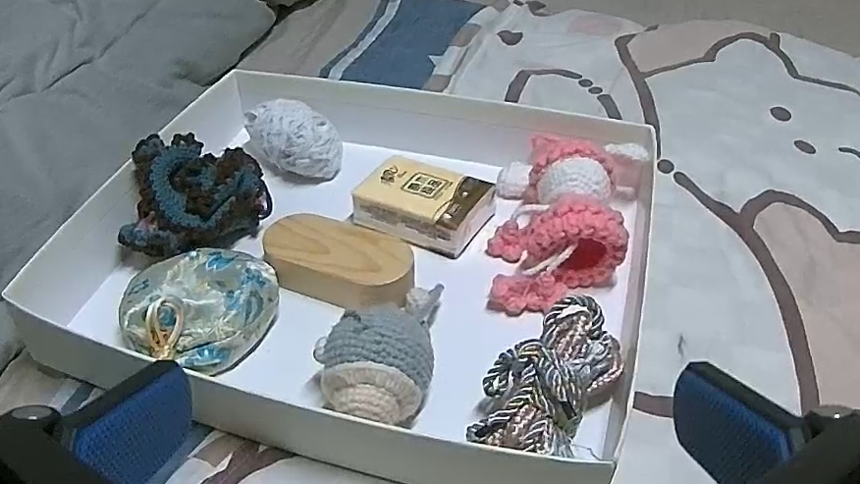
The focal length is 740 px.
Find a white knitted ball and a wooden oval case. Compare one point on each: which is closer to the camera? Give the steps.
White knitted ball: at (294, 139), depth ≈ 46.5 cm
Wooden oval case: at (338, 267), depth ≈ 38.6 cm
Compare the depths: 38.6 < 46.5
Closer: wooden oval case
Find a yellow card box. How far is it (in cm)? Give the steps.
Pixel: (424, 203)
Edges: (360, 183), (484, 224)
Size in pixels = sqrt((484 - 360)^2 + (224 - 183)^2) = 131 px
True size ≈ 7.8 cm
Depth = focal length * true size / size in pixels = 740 * 7.8 / 131 = 44.1 cm
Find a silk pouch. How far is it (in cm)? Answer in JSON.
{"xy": [193, 311], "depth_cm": 35.6}
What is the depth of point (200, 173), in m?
0.42
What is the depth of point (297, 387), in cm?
34.6
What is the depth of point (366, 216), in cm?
43.9
